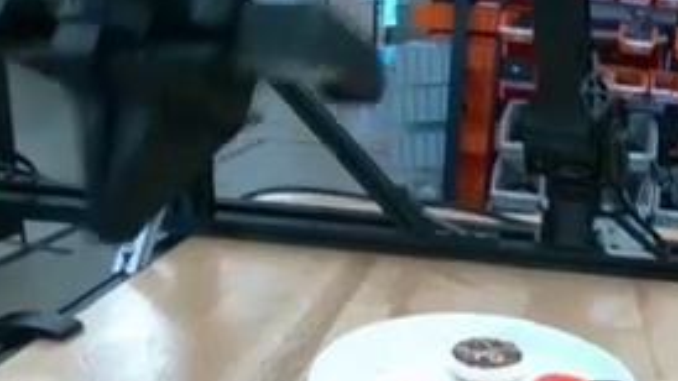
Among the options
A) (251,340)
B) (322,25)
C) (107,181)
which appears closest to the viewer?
(322,25)

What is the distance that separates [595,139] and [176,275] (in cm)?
37.3

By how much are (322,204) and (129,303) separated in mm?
262

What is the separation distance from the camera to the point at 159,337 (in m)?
0.575

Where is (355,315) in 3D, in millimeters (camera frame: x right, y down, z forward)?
(14, 95, 612)

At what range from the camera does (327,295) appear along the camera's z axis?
653 millimetres

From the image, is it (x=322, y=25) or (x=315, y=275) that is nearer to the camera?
(x=322, y=25)

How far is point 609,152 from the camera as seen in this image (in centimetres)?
69.7

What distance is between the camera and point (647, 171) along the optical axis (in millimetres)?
2195

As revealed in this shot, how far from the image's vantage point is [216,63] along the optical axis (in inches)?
12.56

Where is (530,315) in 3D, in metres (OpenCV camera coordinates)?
(0.151, 0.098, 0.614)

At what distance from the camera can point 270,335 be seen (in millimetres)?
577

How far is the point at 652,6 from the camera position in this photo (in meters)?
2.143

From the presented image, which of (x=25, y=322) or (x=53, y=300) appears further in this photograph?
(x=53, y=300)

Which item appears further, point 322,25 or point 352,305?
point 352,305

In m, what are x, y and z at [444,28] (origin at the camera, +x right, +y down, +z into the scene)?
(0.352, -0.527, 2.673)

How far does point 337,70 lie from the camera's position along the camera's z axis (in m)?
0.302

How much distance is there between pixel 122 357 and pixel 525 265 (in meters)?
0.360

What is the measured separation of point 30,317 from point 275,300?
0.167 m

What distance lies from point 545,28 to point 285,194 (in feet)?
1.152

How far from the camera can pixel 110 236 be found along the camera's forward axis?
1.095 ft

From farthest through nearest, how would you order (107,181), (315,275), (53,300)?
(315,275) > (53,300) > (107,181)

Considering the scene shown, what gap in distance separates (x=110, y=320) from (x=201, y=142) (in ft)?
0.981
